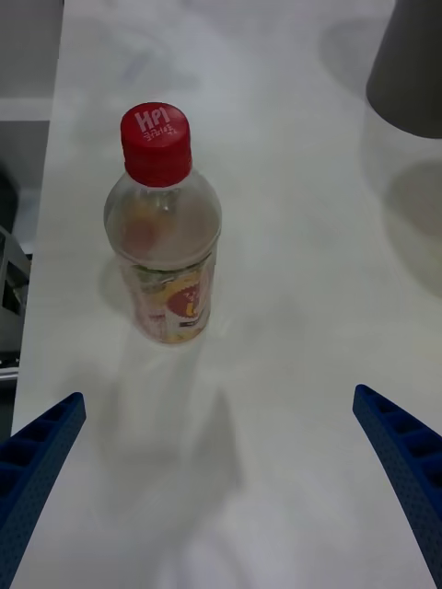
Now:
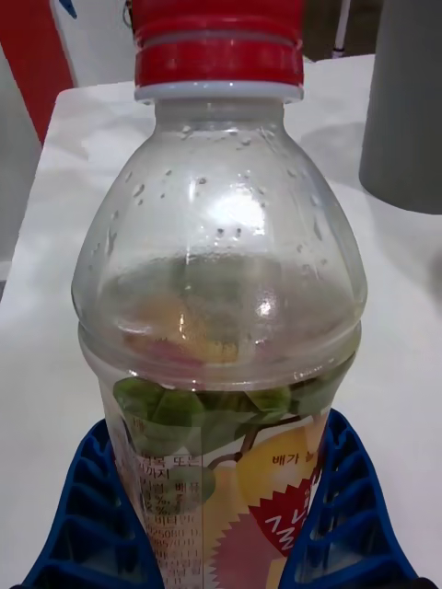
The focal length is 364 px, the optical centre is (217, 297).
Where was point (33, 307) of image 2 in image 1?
[75, 157]
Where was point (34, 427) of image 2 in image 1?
[84, 245]
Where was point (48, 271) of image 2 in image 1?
[85, 127]
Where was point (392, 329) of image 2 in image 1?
[347, 221]
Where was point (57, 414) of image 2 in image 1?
[100, 239]
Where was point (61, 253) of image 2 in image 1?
[95, 111]
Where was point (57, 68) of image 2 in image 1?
out of view
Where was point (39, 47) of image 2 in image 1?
out of view
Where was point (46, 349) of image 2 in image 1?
[88, 192]
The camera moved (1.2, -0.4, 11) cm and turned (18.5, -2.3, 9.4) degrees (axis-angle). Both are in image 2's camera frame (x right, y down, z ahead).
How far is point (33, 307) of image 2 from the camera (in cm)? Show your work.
Match in image 1: (75, 157)
Lens distortion: small
Corrected for the turn = (75, 157) rotated by (-18.5, 2.3, -9.4) degrees = (89, 303)
Parallax in x = 89 − 33 = 56 px
Pixels from centre = 89 − 217 = -128 px
Depth = (focal length × move right − pixels from centre × move ahead) ÷ parallax = (364 × 1.2 − (-128) × 11) ÷ 56 = (436.8 − (-1408)) ÷ 56 = 1844.8 ÷ 56 = 32.9 cm
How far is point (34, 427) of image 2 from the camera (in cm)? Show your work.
Match in image 1: (84, 245)
Lens distortion: small
Corrected for the turn = (84, 245) rotated by (-18.5, 2.3, -9.4) degrees = (101, 385)
Parallax in x = 101 − 34 = 67 px
Pixels from centre = 101 − 217 = -116 px
Depth = (focal length × move right − pixels from centre × move ahead) ÷ parallax = (364 × 1.2 − (-116) × 11) ÷ 67 = (436.8 − (-1276)) ÷ 67 = 1712.8 ÷ 67 = 25.6 cm
